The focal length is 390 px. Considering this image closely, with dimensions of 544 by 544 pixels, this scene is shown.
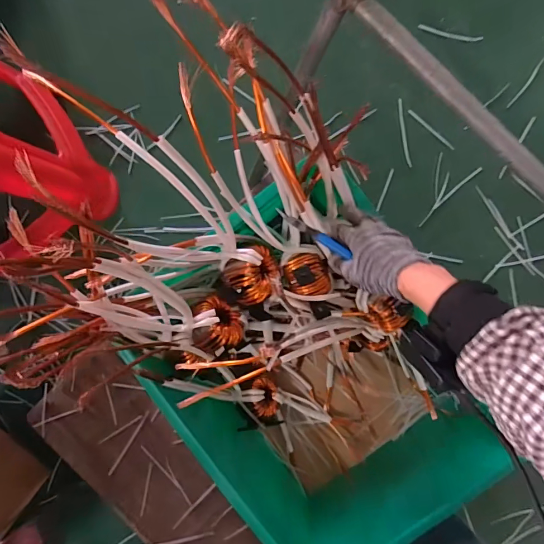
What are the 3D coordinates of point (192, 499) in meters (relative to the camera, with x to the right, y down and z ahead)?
(-0.164, 0.471, 0.816)

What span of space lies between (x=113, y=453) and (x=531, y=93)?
1249 mm

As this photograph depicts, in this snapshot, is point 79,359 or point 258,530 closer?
point 258,530

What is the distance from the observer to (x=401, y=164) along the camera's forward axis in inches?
36.81

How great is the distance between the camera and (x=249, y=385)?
711mm

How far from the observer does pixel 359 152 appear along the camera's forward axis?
3.104 ft

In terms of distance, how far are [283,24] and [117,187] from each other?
60.1 centimetres

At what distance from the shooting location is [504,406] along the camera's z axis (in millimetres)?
266

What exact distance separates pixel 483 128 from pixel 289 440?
632 mm

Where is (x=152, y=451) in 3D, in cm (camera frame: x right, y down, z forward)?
(-25.2, 37.7, 82.9)

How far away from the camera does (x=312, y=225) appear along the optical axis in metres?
0.539

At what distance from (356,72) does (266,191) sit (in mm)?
505

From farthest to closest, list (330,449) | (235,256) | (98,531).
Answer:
(98,531), (330,449), (235,256)

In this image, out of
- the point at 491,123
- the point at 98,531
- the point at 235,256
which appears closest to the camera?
the point at 491,123

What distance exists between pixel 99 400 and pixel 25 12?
1.042 meters

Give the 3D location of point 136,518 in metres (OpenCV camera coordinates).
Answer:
(-0.285, 0.517, 0.826)

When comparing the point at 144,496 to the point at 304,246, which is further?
the point at 144,496

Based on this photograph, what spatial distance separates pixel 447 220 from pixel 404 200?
0.110 meters

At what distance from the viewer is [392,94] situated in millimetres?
915

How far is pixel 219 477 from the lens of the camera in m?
0.585

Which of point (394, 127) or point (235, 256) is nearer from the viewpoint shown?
point (235, 256)

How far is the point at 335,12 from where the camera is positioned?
1.489 feet

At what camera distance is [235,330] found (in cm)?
59.4
